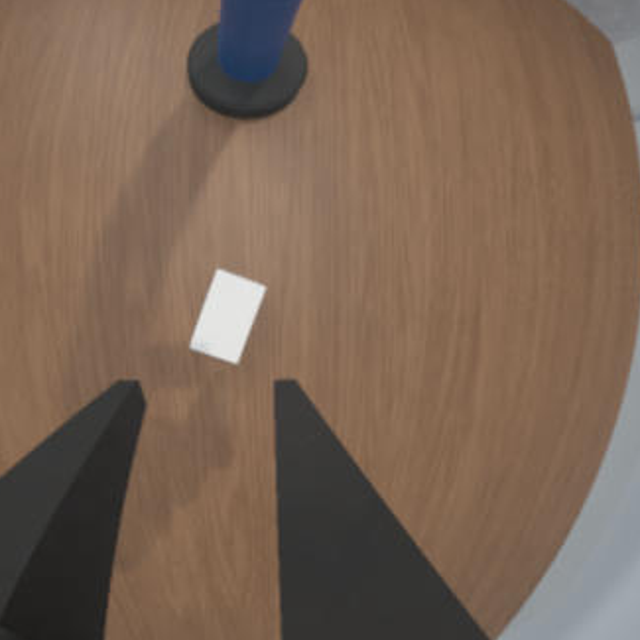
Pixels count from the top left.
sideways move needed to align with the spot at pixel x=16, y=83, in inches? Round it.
8 to the left

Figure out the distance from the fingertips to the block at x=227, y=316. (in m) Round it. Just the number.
0.10

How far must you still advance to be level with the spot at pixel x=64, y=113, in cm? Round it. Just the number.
17

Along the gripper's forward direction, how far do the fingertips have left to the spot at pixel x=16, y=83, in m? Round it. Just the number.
0.17

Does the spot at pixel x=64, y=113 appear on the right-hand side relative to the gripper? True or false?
false

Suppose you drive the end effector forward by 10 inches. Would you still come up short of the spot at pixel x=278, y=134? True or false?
false

